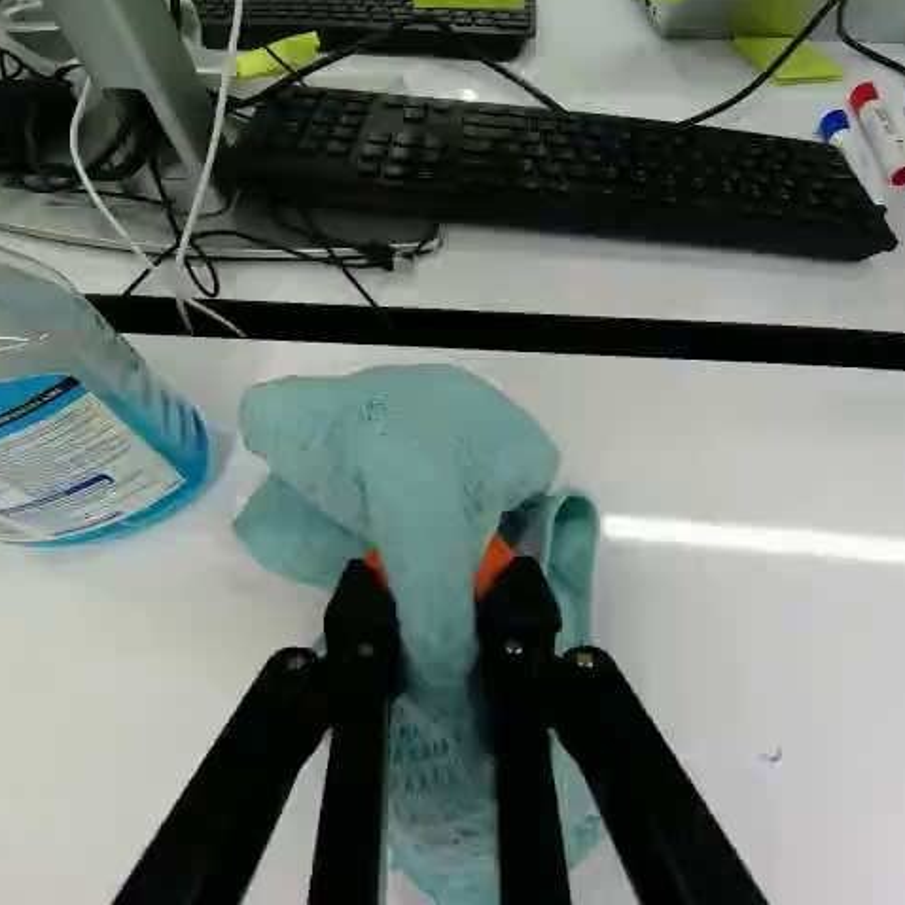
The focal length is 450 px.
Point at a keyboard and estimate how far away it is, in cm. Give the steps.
Location: (572, 167)
Edges: (238, 139), (872, 203)
Apparent span = sqrt((872 - 238)^2 + (203 - 139)^2) = 637 px
Real span ≈ 43.8 cm
Distance = focal length * real span / apparent span = 450 * 43.8 / 637 = 30.9 cm
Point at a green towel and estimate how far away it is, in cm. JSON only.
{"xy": [398, 440], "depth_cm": 12.9}
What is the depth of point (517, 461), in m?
0.148
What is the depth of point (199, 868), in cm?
8.0
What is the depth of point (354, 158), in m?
0.306
